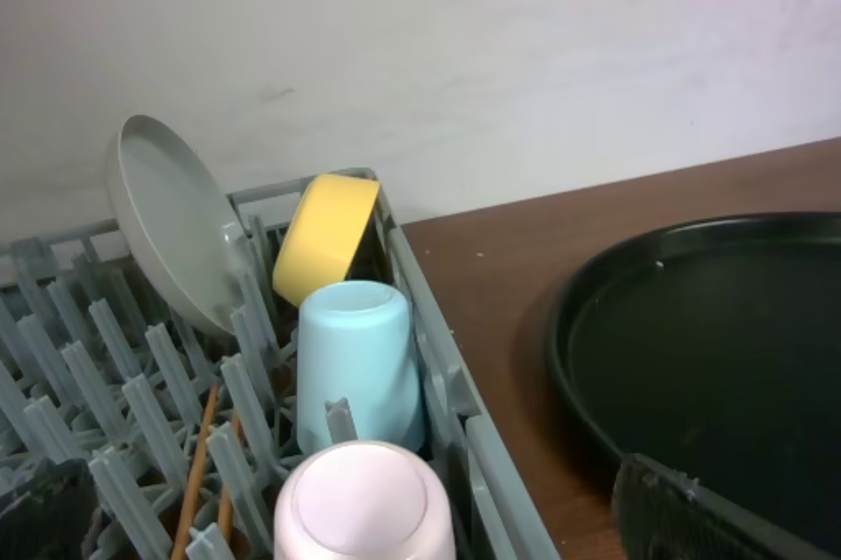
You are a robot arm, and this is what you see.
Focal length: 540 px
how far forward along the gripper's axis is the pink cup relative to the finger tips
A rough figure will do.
About 5 centimetres
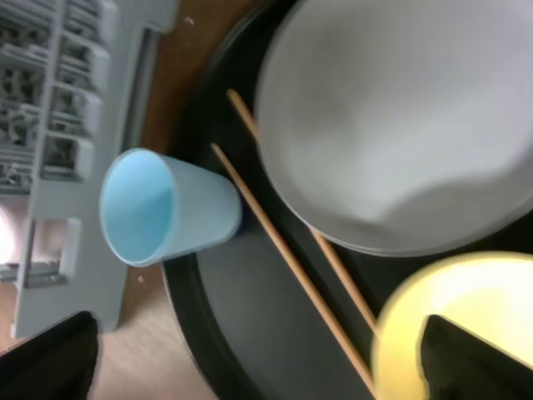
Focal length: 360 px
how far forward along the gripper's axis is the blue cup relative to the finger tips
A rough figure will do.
About 13 centimetres
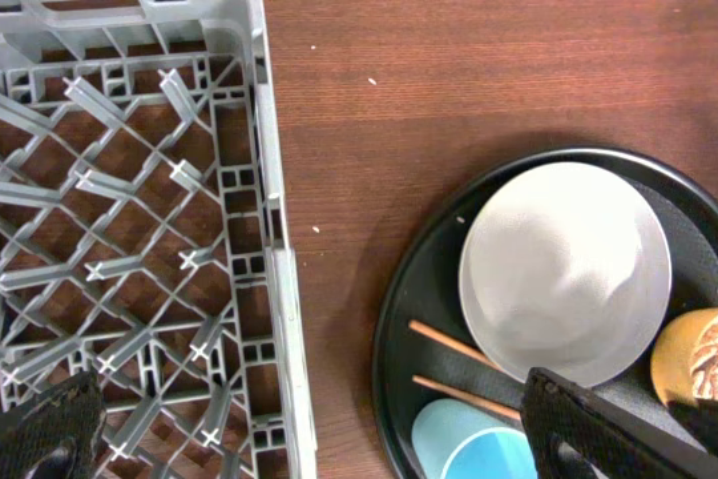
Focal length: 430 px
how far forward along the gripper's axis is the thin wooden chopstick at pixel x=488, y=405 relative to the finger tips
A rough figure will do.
About 19 centimetres
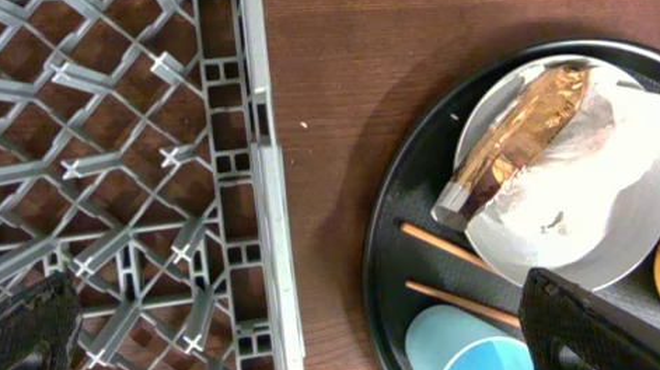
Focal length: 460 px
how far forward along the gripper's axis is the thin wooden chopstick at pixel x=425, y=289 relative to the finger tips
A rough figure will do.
About 20 centimetres
